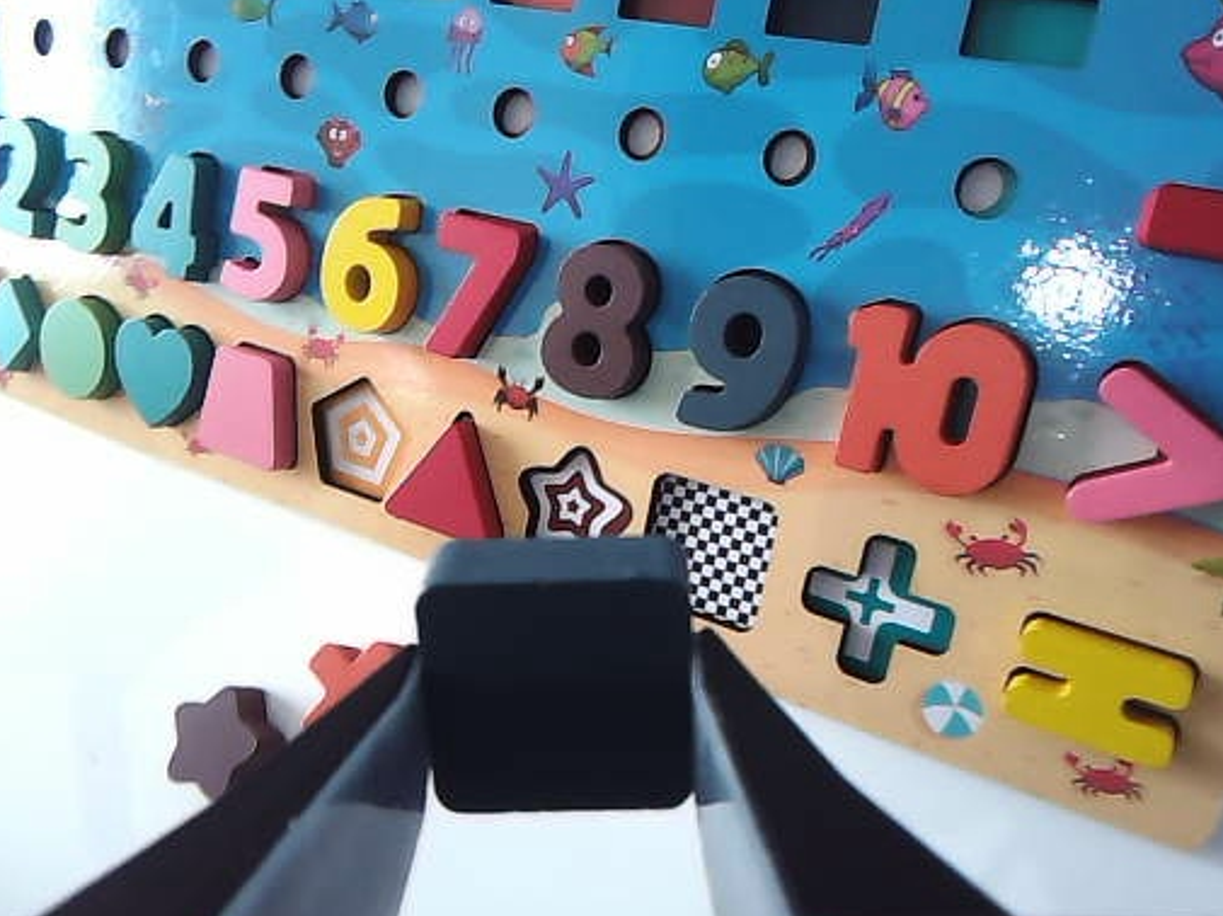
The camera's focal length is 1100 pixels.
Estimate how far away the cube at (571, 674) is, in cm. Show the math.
Actual size ≈ 2.8 cm
Edge pixels: (420, 678), (691, 671)
Apparent size = √((691 − 420)² + (678 − 671)²) = 271 px
Distance = focal length × actual size ÷ apparent size = 1100 × 2.8 ÷ 271 = 11.4 cm
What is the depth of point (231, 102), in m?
0.330
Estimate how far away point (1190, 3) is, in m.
0.218
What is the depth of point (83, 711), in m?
0.357
